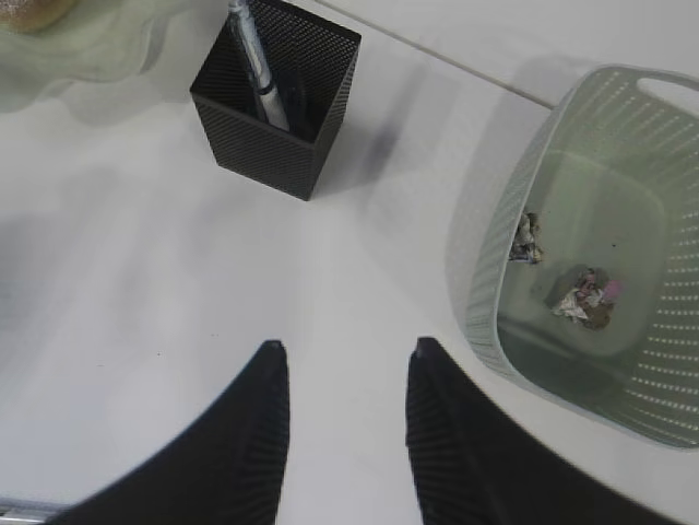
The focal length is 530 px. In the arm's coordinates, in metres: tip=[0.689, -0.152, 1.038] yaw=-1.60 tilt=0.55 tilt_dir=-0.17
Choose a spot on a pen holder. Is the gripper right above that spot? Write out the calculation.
Pen holder: at (311, 51)
Where the gripper would land: (307, 322)
Offset right in the image: about 0.000 m
Offset up in the image: about 0.165 m
Image right, in the arm's axes = (cos(yaw), sin(yaw)) = (cos(-1.60), sin(-1.60)) = (-0.029, -1.000)
Image up, in the arm's axes = (-sin(yaw), cos(yaw)) = (1.000, -0.029)
Move = offset right * image right + offset up * image up = 0.000 * (-0.029, -1.000) + 0.165 * (1.000, -0.029) = (0.165, -0.005) m
New position = tip + move = (0.689, -0.152) + (0.165, -0.005) = (0.854, -0.157) m
Distance to move = sqrt(0.165^2 + (-0.005)^2) = 0.165 m
Lined up (within 0.02 m)? 0.165 >= 0.02, so no
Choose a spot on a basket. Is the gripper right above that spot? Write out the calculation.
Basket: at (607, 172)
Where the gripper would land: (307, 322)
Offset right in the image: about 0.230 m
Offset up in the image: about 0.112 m
Image right, in the arm's axes = (cos(yaw), sin(yaw)) = (cos(-1.60), sin(-1.60)) = (-0.029, -1.000)
Image up, in the arm's axes = (-sin(yaw), cos(yaw)) = (1.000, -0.029)
Move = offset right * image right + offset up * image up = 0.230 * (-0.029, -1.000) + 0.112 * (1.000, -0.029) = (0.105, -0.233) m
New position = tip + move = (0.689, -0.152) + (0.105, -0.233) = (0.794, -0.385) m
Distance to move = sqrt(0.105^2 + (-0.233)^2) = 0.256 m
Lined up (within 0.02 m)? 0.256 >= 0.02, so no
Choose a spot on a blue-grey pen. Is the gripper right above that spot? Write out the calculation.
Blue-grey pen: at (244, 30)
Where the gripper would land: (307, 322)
Offset right in the image: about -0.037 m
Offset up in the image: about 0.158 m
Image right, in the arm's axes = (cos(yaw), sin(yaw)) = (cos(-1.60), sin(-1.60)) = (-0.029, -1.000)
Image up, in the arm's axes = (-sin(yaw), cos(yaw)) = (1.000, -0.029)
Move = offset right * image right + offset up * image up = -0.037 * (-0.029, -1.000) + 0.158 * (1.000, -0.029) = (0.159, 0.032) m
New position = tip + move = (0.689, -0.152) + (0.159, 0.032) = (0.848, -0.120) m
Distance to move = sqrt(0.159^2 + 0.032^2) = 0.162 m
Lined up (within 0.02 m)? 0.162 >= 0.02, so no
